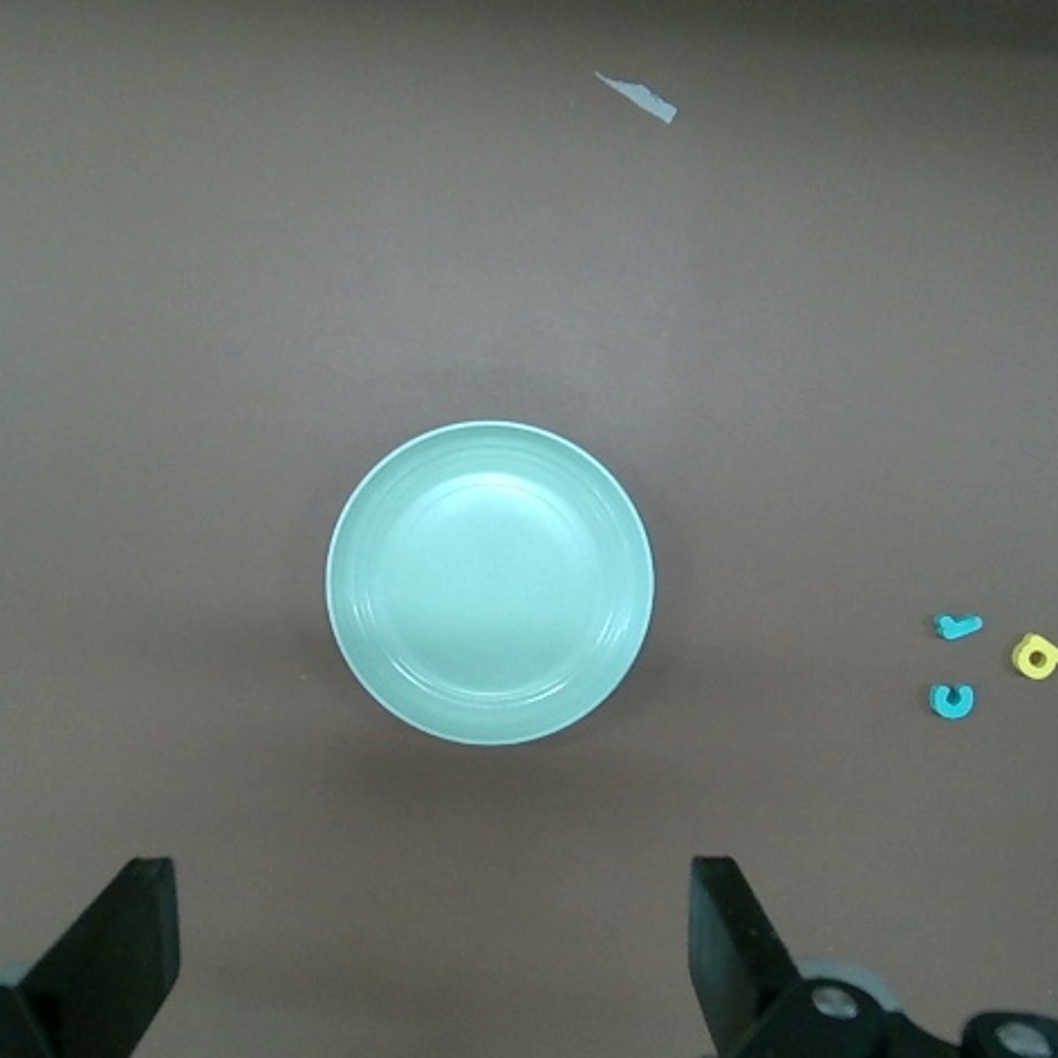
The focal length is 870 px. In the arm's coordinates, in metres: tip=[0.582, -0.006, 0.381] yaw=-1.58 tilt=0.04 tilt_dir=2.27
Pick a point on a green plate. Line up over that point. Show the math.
Green plate: pixel (492, 565)
Spot straight below the gripper: (492, 578)
Gap right in the picture ≈ 0.000 m
Gap up in the picture ≈ 0.008 m
Picture right, in the arm's axes = (cos(yaw), sin(yaw)) = (cos(-1.58), sin(-1.58)) = (-0.009, -1.000)
Picture up, in the arm's axes = (-sin(yaw), cos(yaw)) = (1.000, -0.009)
Move = gap right × picture right + gap up × picture up = 0.000 × (-0.009, -1.000) + 0.008 × (1.000, -0.009) = (0.008, 0.000) m
New position = tip + move = (0.582, -0.006) + (0.008, 0.000) = (0.590, -0.006) m
Distance to move = √(0.008² + 0.000²) = 0.008 m
Lined up already (within 0.02 m)? 0.008 < 0.02, so yes
